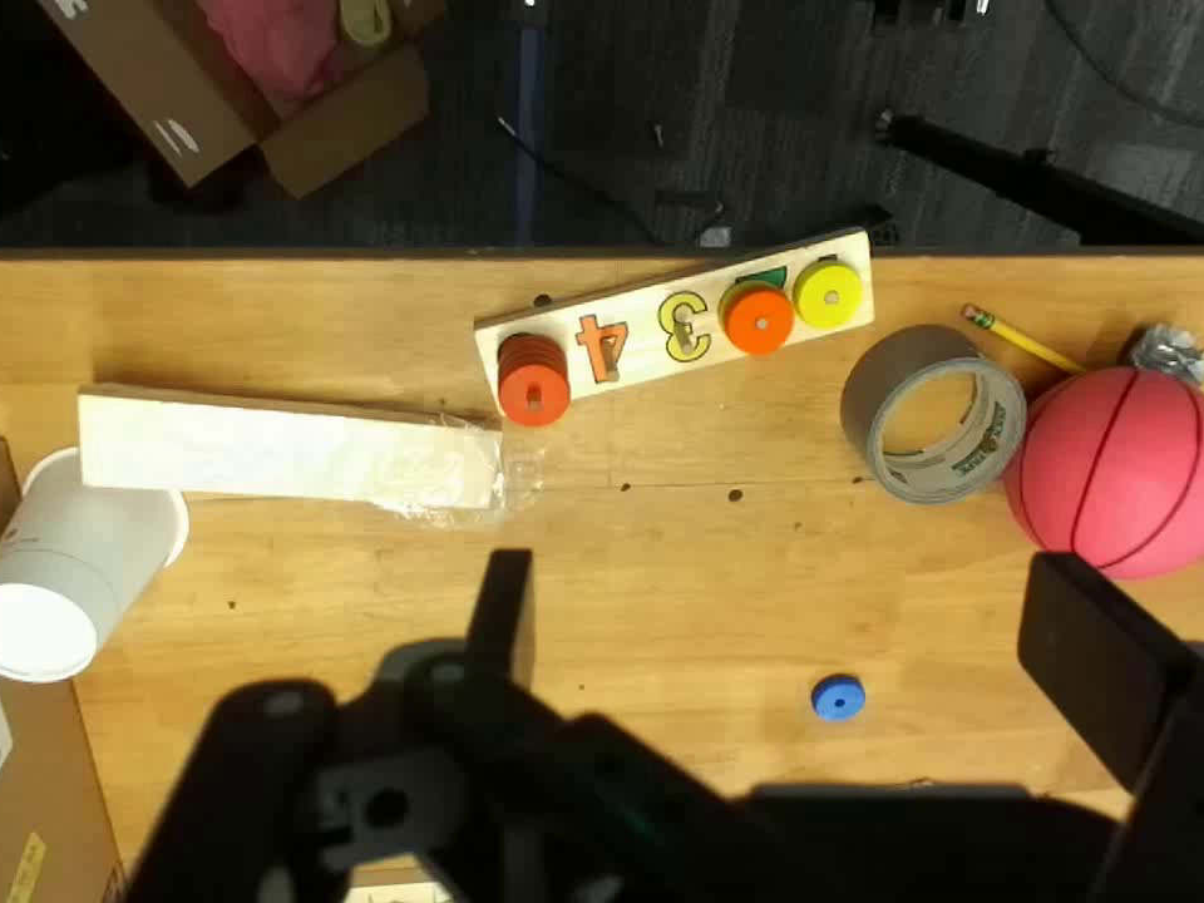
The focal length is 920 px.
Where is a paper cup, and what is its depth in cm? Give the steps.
Pixel: (94, 537)
Edges: (20, 679), (116, 489)
Size in pixels = sqrt((116 - 20)^2 + (679 - 489)^2) = 213 px
Actual size ≈ 10.4 cm
Depth = focal length * actual size / size in pixels = 920 * 10.4 / 213 = 44.9 cm
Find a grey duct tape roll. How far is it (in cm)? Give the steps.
Pixel: (936, 474)
Edges: (861, 360), (999, 474)
Size in pixels = sqrt((999 - 861)^2 + (474 - 360)^2) = 179 px
Actual size ≈ 10.8 cm
Depth = focal length * actual size / size in pixels = 920 * 10.8 / 179 = 55.5 cm
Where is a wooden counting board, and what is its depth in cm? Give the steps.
Pixel: (674, 324)
Edges: (668, 277), (691, 369)
Size in pixels = sqrt((691 - 668)^2 + (369 - 277)^2) = 95 px
Actual size ≈ 5.3 cm
Depth = focal length * actual size / size in pixels = 920 * 5.3 / 95 = 51.3 cm
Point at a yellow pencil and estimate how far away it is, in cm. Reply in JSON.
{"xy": [975, 315], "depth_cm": 52.7}
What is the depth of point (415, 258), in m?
0.48
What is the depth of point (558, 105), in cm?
133.5
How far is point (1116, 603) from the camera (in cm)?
13.7
